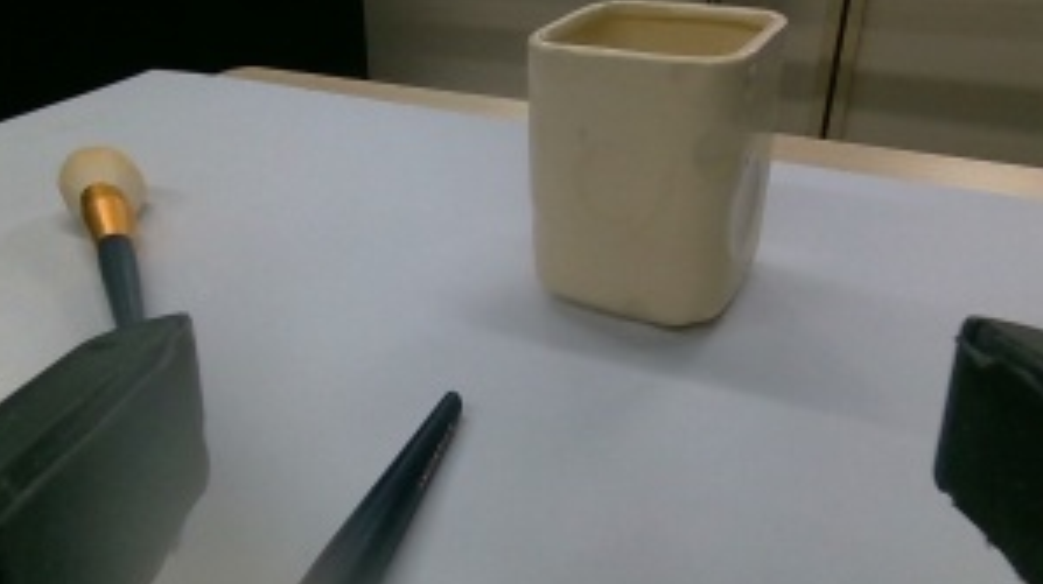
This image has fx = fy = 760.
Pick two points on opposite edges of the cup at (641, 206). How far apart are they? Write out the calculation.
Actual size ≈ 13.3 cm
Opposite edges: (631, 318), (660, 1)
Size in pixels = √((660 - 631)² + (318 - 1)²) = 318 px
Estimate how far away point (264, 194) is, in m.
0.439
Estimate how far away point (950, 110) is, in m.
1.351
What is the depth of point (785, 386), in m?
0.271
